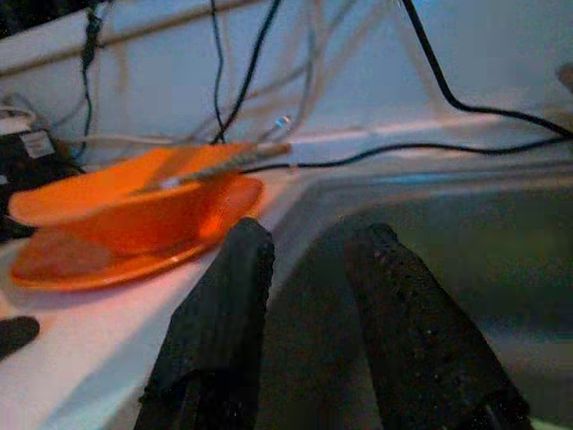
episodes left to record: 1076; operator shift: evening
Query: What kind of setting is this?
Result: A white counter beside a sink
Query: Point (373, 255) is how far from the camera?
Result: Point (373, 255) appears at a camera distance of 8 centimeters.
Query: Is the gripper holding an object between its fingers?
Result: No, there is nothing between the gripper's fingers.
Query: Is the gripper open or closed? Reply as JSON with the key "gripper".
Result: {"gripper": "open"}
Query: I'm checking: the spot seen at (236, 161) further than 10 centimeters from the camera? (yes/no)
Result: yes
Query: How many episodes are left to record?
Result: There are 1076 episodes left to record.
